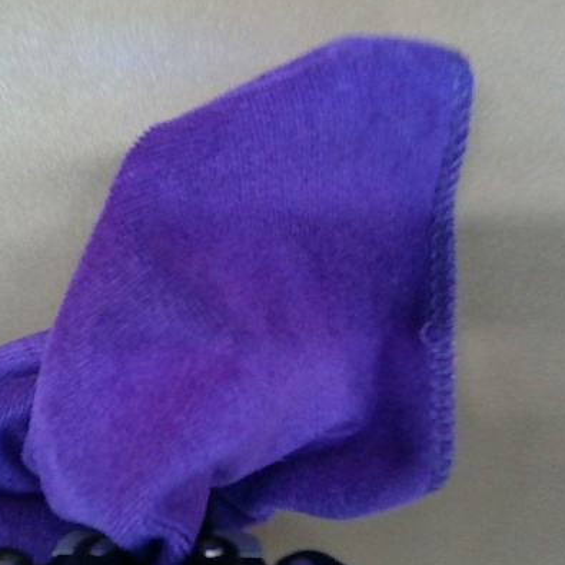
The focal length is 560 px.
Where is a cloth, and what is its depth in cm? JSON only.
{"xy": [233, 364], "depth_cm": 13.2}
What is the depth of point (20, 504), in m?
0.151
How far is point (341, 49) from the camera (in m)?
0.130
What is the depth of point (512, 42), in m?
0.132
